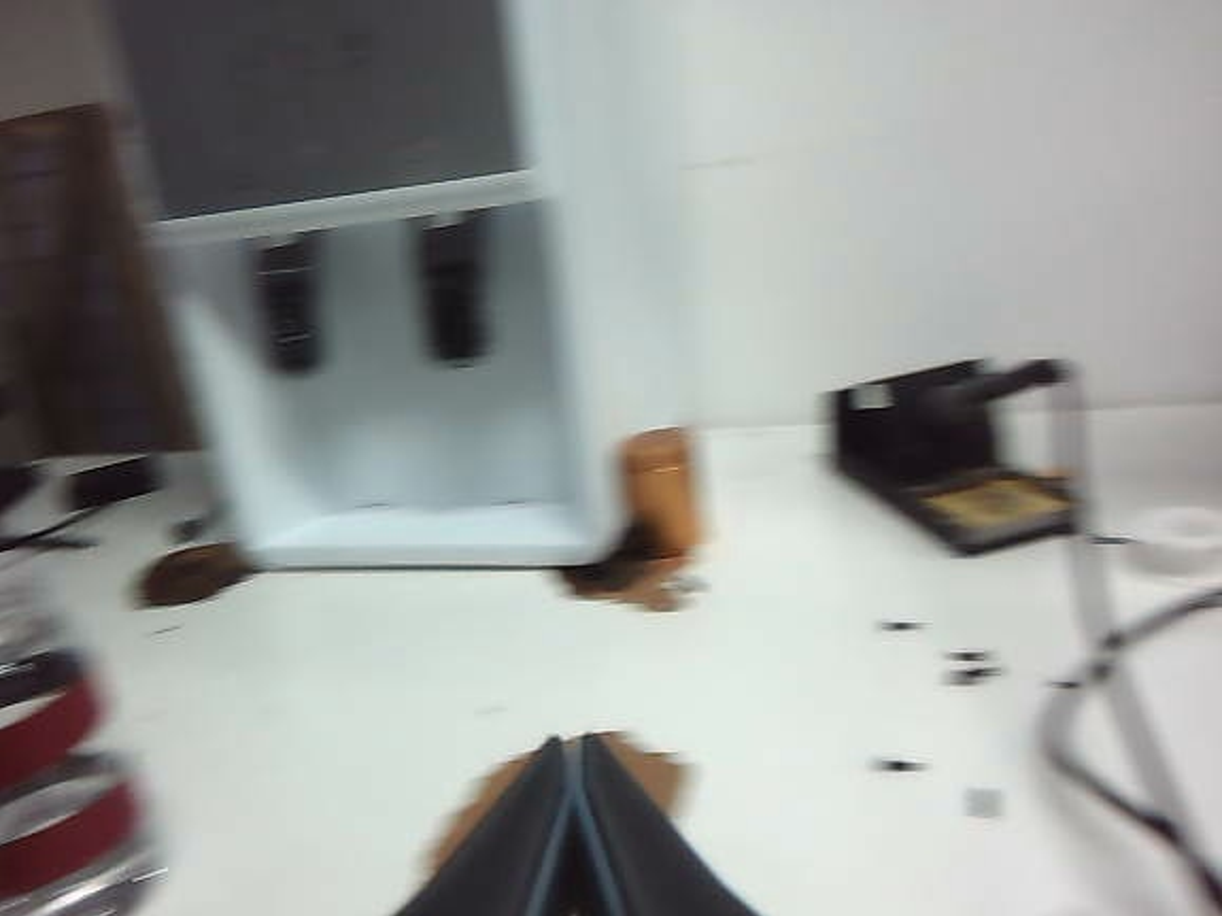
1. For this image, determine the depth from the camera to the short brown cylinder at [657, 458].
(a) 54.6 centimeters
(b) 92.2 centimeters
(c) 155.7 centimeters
a
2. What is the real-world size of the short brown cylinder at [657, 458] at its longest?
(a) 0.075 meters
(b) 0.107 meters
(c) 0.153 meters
a
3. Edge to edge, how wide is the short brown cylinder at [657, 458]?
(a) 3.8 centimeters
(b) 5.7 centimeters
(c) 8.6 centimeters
a
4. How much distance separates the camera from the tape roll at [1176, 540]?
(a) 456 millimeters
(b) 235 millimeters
a
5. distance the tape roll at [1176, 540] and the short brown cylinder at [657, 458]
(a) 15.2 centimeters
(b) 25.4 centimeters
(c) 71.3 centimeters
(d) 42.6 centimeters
b
